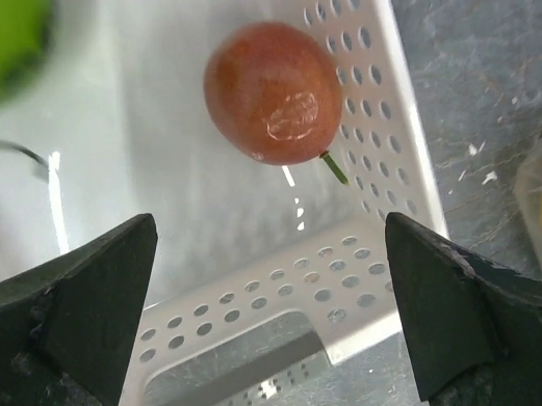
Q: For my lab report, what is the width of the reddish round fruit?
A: 57mm.
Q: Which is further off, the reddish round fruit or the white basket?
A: The white basket.
